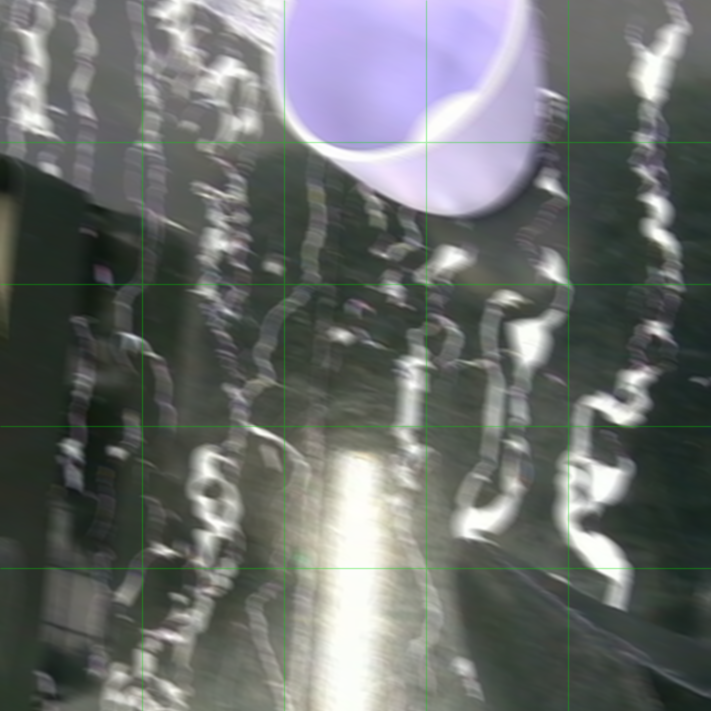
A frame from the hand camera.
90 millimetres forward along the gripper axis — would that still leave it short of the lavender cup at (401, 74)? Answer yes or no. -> yes
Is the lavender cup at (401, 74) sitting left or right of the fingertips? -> right
